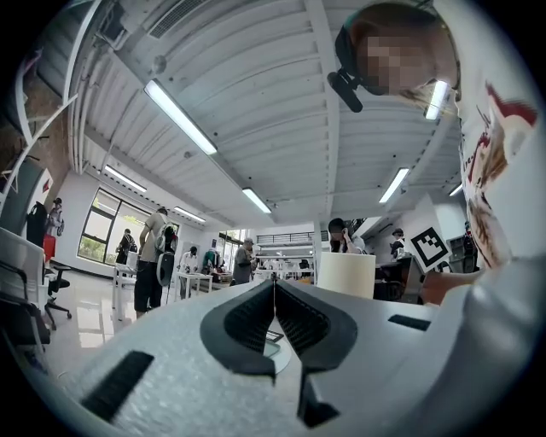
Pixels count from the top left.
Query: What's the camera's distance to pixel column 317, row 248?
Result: 3.93 meters.
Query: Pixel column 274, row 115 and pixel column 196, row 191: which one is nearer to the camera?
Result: Pixel column 274, row 115.
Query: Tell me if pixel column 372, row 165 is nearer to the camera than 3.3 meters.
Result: Yes.
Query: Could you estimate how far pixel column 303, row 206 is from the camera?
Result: 3.94 meters.
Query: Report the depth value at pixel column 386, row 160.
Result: 1.99 meters.
